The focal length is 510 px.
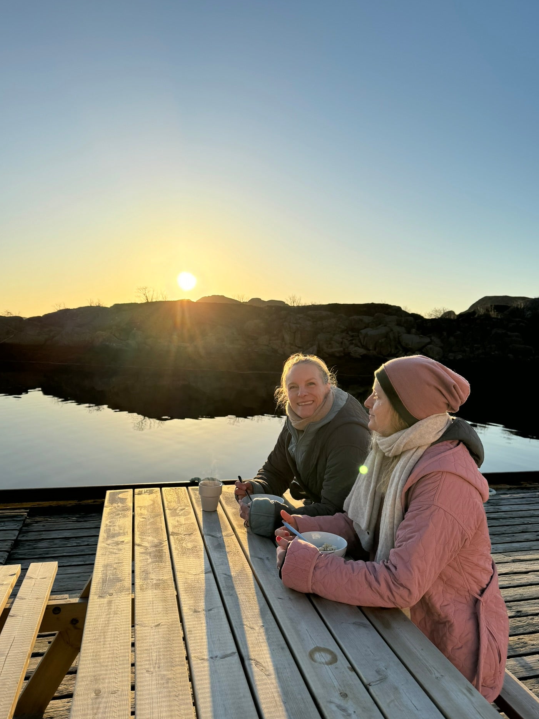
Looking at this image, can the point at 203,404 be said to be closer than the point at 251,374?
Yes

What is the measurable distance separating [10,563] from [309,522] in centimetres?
271

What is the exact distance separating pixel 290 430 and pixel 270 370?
2946 cm

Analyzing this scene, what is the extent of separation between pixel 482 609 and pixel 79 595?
5.24 ft

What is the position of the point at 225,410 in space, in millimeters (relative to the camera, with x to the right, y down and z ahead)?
(-1622, 1902, 18708)

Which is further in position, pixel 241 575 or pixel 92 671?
pixel 241 575

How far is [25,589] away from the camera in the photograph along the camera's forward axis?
196 centimetres

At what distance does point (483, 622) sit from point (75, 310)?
128ft

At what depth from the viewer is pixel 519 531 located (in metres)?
4.51

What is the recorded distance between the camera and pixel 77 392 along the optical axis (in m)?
22.9

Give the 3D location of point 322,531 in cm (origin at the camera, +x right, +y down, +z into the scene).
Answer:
(21, 67, 195)

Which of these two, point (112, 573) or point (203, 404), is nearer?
point (112, 573)

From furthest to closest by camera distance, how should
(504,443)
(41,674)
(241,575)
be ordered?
(504,443) → (41,674) → (241,575)

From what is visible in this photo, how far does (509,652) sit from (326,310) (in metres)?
35.2

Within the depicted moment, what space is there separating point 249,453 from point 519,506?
831cm

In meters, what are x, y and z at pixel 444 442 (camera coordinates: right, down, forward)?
(0.55, 0.26, 1.58)

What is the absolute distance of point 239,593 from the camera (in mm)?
1651

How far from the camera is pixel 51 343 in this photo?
35079 millimetres

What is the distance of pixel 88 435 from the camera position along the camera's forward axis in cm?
1425

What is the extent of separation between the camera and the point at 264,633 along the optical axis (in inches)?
55.4

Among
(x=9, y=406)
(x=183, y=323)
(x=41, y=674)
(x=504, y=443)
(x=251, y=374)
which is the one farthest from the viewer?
(x=183, y=323)

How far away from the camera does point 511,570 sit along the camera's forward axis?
146 inches

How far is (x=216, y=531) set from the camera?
2251mm
